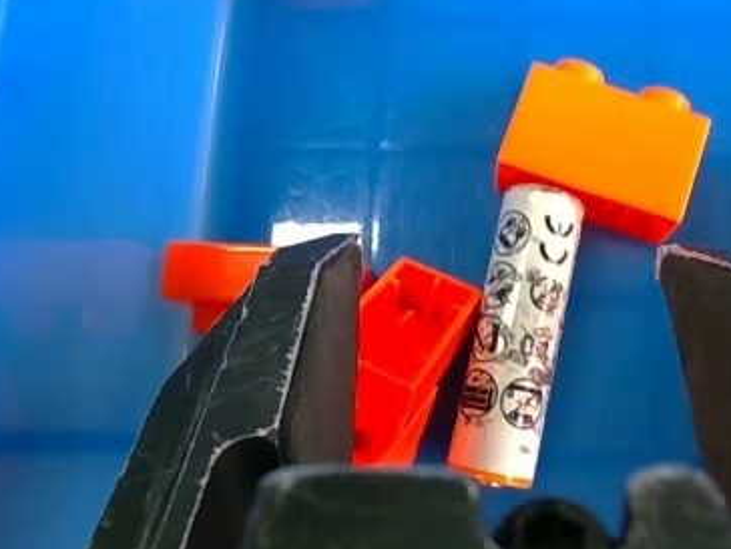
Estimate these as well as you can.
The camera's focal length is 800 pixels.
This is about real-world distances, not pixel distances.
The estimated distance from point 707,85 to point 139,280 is 0.104 metres.
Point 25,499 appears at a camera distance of 0.094 metres.
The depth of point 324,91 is 0.147 metres.
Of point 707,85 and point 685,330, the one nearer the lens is point 685,330.
